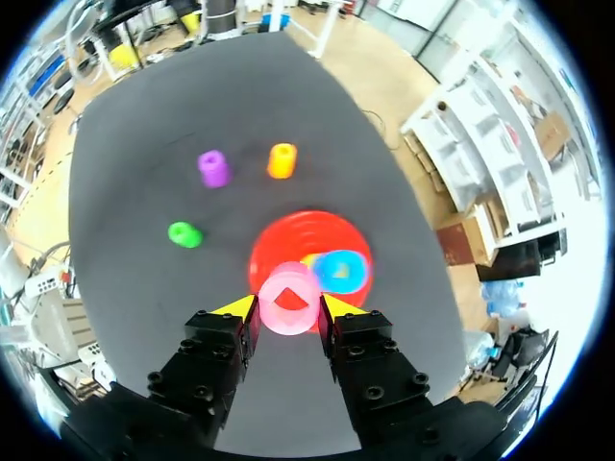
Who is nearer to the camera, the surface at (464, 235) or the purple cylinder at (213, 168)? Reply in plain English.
Comparing the surface at (464, 235) with the purple cylinder at (213, 168), the nearer to the camera is the purple cylinder at (213, 168).
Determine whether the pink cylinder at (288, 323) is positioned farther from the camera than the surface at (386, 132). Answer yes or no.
no
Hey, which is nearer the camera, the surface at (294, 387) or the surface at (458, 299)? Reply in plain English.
The nearer to the camera, of the surface at (294, 387) and the surface at (458, 299), is the surface at (294, 387).
